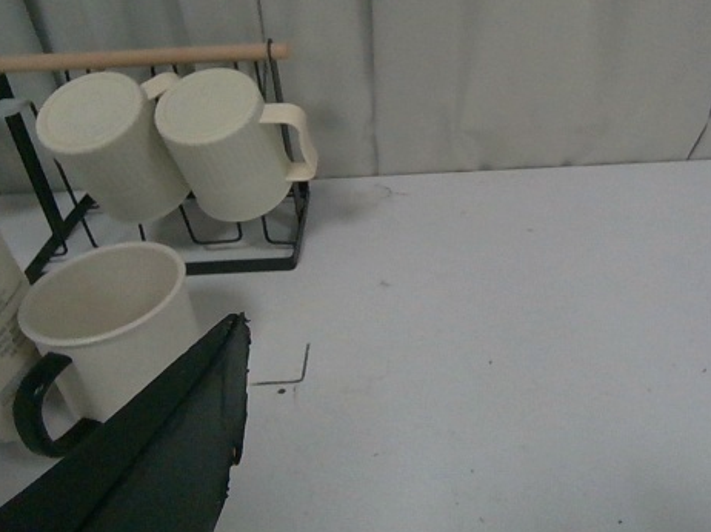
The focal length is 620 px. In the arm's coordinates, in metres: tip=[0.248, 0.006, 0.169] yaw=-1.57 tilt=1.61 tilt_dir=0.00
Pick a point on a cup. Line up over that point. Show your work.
Cup: at (216, 125)
Where the gripper would land: below the picture
Offset right in the picture ≈ -0.155 m
Offset up in the picture ≈ 0.315 m
Picture right, in the arm's axes = (cos(yaw), sin(yaw)) = (cos(-1.57), sin(-1.57)) = (0.001, -1.000)
Picture up, in the arm's axes = (-sin(yaw), cos(yaw)) = (1.000, 0.001)
Move = offset right × picture right + offset up × picture up = -0.155 × (0.001, -1.000) + 0.315 × (1.000, 0.001) = (0.315, 0.155) m
Goal = tip + move = (0.248, 0.006) + (0.315, 0.155) = (0.563, 0.161) m
Length of the move = √(0.315² + 0.155²) = 0.351 m
Lined up before the move (within 0.02 m)? 0.351 ≥ 0.02, so no
